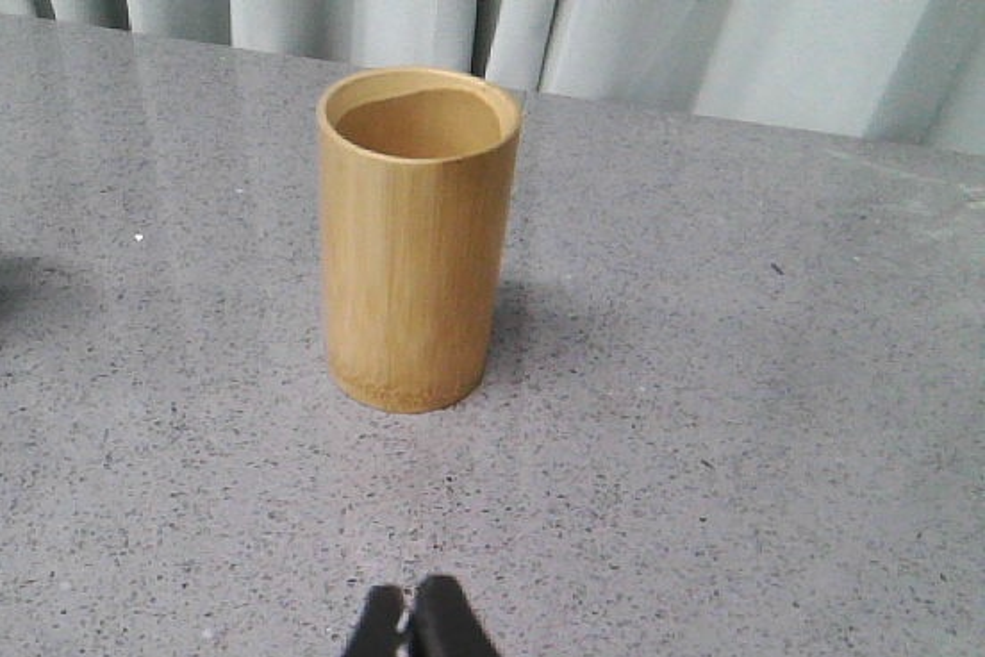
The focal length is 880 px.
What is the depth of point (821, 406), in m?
0.43
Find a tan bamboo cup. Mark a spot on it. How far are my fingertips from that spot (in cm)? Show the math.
Where the fingertips would meet: pixel (431, 649), depth ≈ 11.7 cm
Tan bamboo cup: pixel (416, 141), depth ≈ 38.7 cm
Forward = object depth - fingertip depth = 38.7 - 11.7 = 27.0 cm
Right of the fingertips ≈ 0.1 cm
Down from the fingertips ≈ -14.9 cm
Straight-line distance = sqrt(forward^2 + right^2 + down^2) = sqrt(27.0^2 + 0.1^2 + (-14.9)^2) = 30.8 cm
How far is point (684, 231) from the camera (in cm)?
53.4
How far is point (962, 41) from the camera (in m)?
0.60
